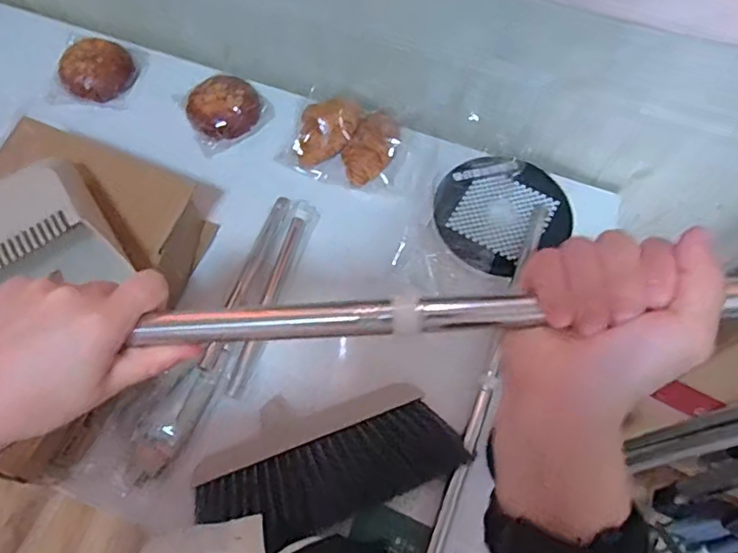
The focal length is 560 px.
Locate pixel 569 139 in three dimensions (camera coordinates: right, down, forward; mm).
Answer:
(263, -183, 744)

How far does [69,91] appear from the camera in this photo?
0.774m

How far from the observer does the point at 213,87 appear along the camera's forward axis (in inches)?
29.65

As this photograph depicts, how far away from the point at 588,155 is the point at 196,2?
58.8 centimetres

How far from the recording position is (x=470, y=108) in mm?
754

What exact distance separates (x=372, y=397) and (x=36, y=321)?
17.56 inches

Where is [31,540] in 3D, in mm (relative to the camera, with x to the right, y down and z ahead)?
(-330, 257, 546)

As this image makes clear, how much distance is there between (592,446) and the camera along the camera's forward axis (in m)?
0.260

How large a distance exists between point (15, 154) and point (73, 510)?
1.350 ft

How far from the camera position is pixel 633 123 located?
0.688 metres

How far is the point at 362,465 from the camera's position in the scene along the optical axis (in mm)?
612

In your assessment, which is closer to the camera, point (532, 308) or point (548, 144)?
point (532, 308)

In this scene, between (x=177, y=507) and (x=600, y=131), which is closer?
(x=177, y=507)

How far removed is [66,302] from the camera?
269 millimetres

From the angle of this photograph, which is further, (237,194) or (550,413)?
(237,194)

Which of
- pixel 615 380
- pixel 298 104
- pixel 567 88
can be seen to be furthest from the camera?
pixel 298 104

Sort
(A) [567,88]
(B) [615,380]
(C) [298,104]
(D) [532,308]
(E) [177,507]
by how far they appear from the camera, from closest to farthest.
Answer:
(B) [615,380]
(D) [532,308]
(E) [177,507]
(A) [567,88]
(C) [298,104]

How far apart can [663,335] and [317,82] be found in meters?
0.660

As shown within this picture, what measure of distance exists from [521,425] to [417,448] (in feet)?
1.177

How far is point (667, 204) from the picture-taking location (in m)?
0.782

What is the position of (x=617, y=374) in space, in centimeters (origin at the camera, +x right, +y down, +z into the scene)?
(10.7, 4.2, 25.3)

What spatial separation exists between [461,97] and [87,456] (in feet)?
2.045

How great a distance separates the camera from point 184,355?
0.298 meters
